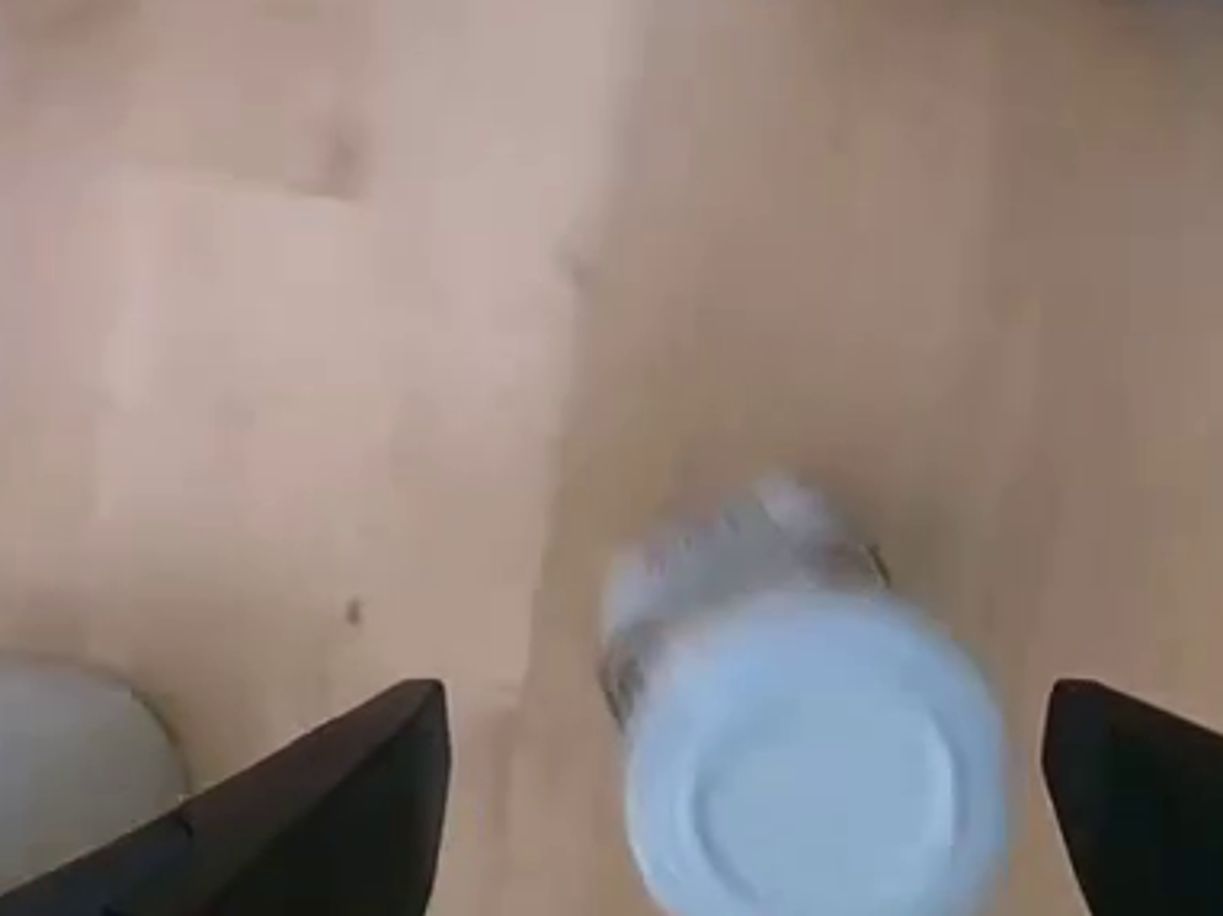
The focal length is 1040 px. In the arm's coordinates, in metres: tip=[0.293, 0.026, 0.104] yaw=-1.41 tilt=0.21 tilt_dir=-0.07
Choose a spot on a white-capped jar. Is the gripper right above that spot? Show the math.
White-capped jar: pixel (811, 770)
Going straight down, the gripper lands at: (744, 733)
Offset right in the image ~ 0.007 m
Offset up in the image ~ -0.004 m
Image right, in the arm's axes = (cos(yaw), sin(yaw)) = (cos(-1.41), sin(-1.41)) = (0.160, -0.987)
Image up, in the arm's axes = (-sin(yaw), cos(yaw)) = (0.987, 0.160)
Move = offset right * image right + offset up * image up = 0.007 * (0.160, -0.987) + (-0.004) * (0.987, 0.160) = (-0.003, -0.008) m
Goal = tip + move = (0.293, 0.026) + (-0.003, -0.008) = (0.290, 0.018) m
Length of the move = sqrt((-0.003)**2 + (-0.008)**2) = 0.009 m
Lined up (within 0.02 m)? 0.009 < 0.02, so yes
